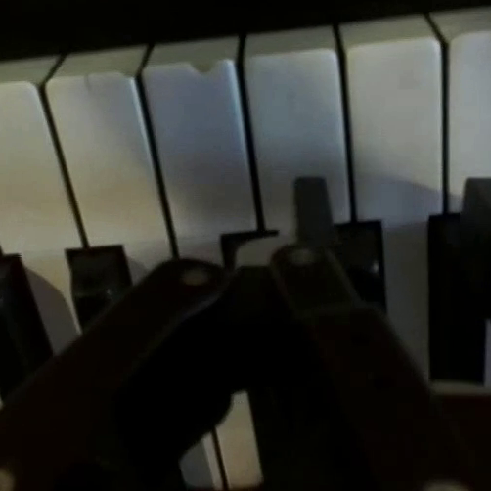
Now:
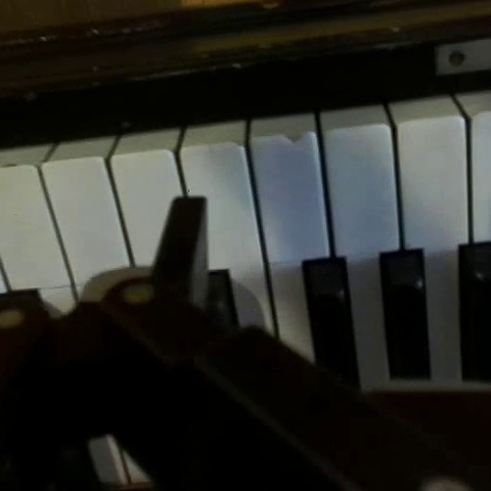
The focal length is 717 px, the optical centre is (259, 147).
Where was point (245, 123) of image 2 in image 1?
[145, 49]
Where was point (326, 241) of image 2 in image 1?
[251, 208]
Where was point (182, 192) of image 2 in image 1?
[52, 140]
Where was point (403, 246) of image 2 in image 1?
[355, 217]
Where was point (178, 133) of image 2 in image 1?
[54, 62]
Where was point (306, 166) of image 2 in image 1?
[221, 107]
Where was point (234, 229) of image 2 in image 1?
[126, 191]
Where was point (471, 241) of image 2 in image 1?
[446, 211]
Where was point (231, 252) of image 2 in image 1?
[124, 222]
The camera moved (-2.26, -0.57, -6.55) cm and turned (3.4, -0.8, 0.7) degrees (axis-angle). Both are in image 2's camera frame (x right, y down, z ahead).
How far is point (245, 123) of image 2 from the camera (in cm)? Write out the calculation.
Same point in image 1: (145, 49)
Lens distortion: small
With the camera's turn undone = (145, 49) rotated by (-3.4, 0.8, -0.7) degrees = (155, 94)
Shift in x = 155 - 245 = -90 px
Pixels from centre = 155 - 259 = -104 px
Depth = (focal length × move right - pixels from centre × move ahead) / shift = (717 × (-2.26) - (-104) × (-6.55)) / (-90) = (-1620.42 - 681.2) / (-90) = -2301.62 / (-90) = 25.6 cm
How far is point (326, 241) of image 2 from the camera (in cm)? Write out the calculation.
Same point in image 1: (251, 208)
Lens distortion: small
With the camera's turn undone = (251, 208) rotated by (-3.4, 0.8, -0.7) degrees = (262, 251)
Shift in x = 262 - 326 = -64 px
Pixels from centre = 262 - 259 = 3 px
Depth = (focal length × move right - pixels from centre × move ahead) / shift = (717 × (-2.26) - 3 × (-6.55)) / (-64) = (-1620.42 - (-19.65)) / (-64) = -1600.77 / (-64) = 25.0 cm
